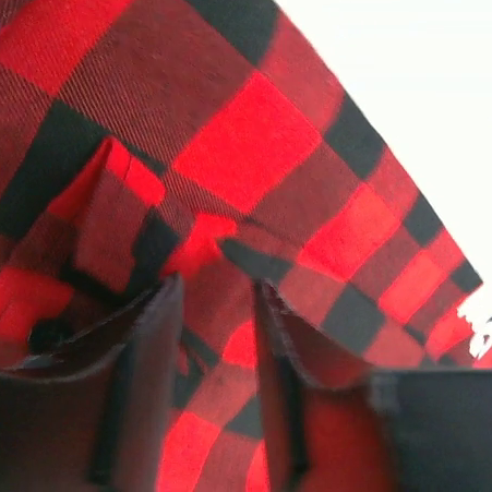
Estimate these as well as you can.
As viewed by the camera, the gripper fingers sit, relative to the dark button, on the right.
In the image, the sideways direction away from the plaid shirt at 105,131 for the gripper is right.
the on-screen vertical direction for getting the dark button to the plaid shirt at 105,131 is up
